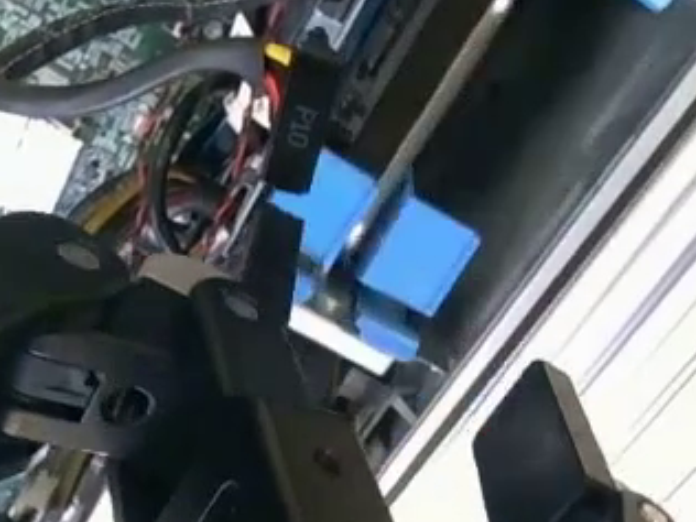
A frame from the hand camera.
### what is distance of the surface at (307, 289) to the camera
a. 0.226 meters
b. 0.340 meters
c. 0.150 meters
a

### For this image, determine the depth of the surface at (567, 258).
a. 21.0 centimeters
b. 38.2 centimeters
a

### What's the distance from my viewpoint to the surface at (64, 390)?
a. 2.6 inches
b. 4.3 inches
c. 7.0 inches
b

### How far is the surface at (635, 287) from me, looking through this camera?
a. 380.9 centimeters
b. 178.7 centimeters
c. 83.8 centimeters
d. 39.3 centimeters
d

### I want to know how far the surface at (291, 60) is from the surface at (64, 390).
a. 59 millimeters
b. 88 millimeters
a

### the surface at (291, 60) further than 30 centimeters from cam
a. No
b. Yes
a

